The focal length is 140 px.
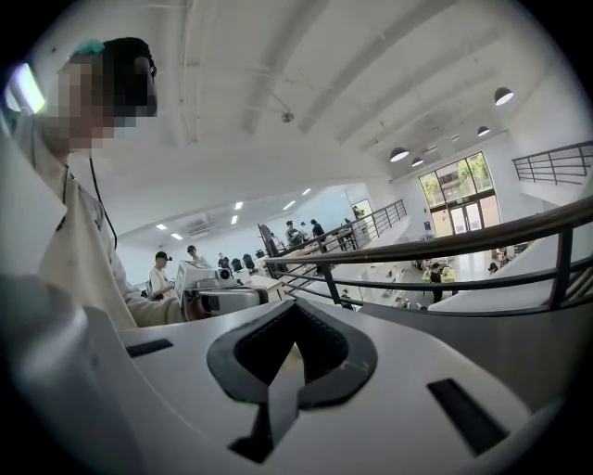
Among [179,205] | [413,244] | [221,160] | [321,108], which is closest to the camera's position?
[413,244]

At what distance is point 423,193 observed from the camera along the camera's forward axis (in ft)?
16.392

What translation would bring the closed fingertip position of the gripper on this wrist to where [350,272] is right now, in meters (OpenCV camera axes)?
(1.418, 0.972, 3.339)

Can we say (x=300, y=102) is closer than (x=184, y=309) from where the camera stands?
No

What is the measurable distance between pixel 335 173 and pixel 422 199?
4.893 metres

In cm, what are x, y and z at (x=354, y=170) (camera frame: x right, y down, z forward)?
(187.9, -204.3, 414.3)

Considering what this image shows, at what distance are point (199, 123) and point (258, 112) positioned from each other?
1061 millimetres

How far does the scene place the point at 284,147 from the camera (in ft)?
9.507

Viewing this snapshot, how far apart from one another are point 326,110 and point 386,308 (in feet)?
12.449

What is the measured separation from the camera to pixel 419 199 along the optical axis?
202.98 inches

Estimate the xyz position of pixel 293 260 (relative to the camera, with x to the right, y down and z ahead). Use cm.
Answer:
(-3.7, 29.4, 149.4)

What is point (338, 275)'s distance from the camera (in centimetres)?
320.1

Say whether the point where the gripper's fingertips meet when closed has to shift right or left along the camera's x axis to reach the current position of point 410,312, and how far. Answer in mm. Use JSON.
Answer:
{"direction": "right", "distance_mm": 506}

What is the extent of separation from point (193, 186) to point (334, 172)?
3375mm

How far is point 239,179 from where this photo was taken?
90.96 inches

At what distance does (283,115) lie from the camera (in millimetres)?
1670

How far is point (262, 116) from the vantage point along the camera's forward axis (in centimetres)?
219.3

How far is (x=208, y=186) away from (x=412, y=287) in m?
2.714

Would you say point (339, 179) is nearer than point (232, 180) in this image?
No

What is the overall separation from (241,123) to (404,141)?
5974 mm

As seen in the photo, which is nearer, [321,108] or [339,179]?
[321,108]

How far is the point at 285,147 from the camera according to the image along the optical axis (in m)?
2.909

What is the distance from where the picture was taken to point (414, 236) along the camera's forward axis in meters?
5.431

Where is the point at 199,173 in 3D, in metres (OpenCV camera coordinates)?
(-1.614, -0.999, 1.954)

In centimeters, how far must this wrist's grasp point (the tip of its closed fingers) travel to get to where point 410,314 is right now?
67.6

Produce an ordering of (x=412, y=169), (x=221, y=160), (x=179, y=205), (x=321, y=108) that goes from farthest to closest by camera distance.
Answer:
(x=412, y=169), (x=321, y=108), (x=221, y=160), (x=179, y=205)

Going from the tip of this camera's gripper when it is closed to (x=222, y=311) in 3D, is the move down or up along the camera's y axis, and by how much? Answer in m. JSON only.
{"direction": "down", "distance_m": 0.049}
